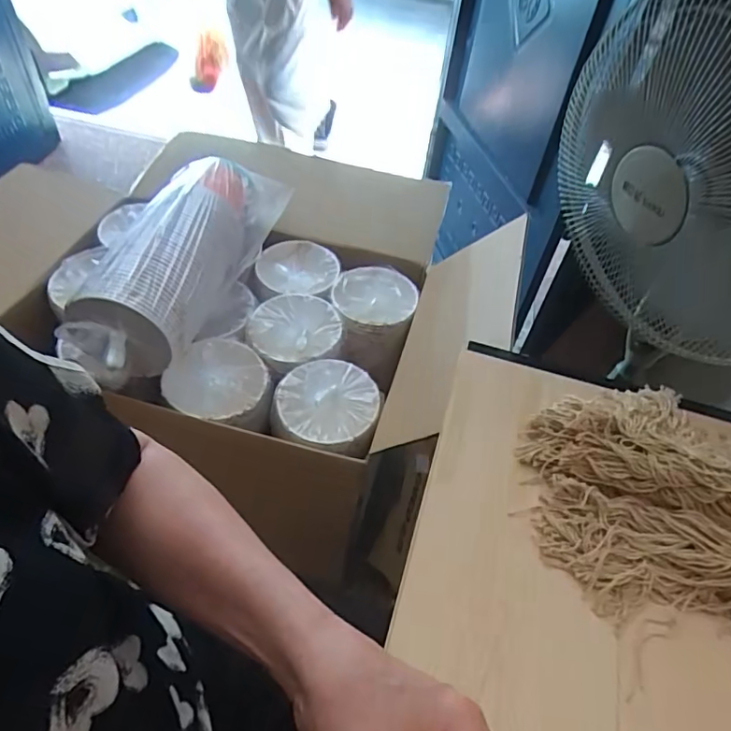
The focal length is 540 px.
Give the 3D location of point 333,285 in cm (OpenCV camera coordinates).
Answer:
(-6.4, -16.0, 107.1)

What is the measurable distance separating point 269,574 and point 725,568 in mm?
432

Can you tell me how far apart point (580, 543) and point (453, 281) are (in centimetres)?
76.4

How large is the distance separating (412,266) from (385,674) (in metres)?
0.935

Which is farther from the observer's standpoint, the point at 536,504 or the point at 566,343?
the point at 566,343

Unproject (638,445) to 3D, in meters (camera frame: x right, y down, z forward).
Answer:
(0.281, 0.082, 0.551)

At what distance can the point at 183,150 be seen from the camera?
1294 millimetres

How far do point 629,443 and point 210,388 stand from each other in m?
0.606

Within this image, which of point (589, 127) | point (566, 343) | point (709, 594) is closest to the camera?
point (709, 594)

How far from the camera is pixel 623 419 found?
1.873ft

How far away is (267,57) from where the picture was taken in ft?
5.862

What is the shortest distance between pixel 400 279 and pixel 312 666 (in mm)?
887

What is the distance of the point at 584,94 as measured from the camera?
0.837m

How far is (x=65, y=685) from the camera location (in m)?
0.241

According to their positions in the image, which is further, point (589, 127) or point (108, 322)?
point (589, 127)

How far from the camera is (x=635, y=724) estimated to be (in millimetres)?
439

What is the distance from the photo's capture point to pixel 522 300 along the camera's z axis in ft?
5.114

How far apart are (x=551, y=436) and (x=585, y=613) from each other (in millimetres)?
178

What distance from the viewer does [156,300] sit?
78.0 centimetres

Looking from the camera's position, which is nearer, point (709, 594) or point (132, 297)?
point (709, 594)

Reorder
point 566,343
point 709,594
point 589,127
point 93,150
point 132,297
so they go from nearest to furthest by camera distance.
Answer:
point 709,594 < point 132,297 < point 589,127 < point 566,343 < point 93,150

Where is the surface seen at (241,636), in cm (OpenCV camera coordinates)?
(-7.1, 15.6, 30.9)

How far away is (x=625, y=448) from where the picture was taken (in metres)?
0.553
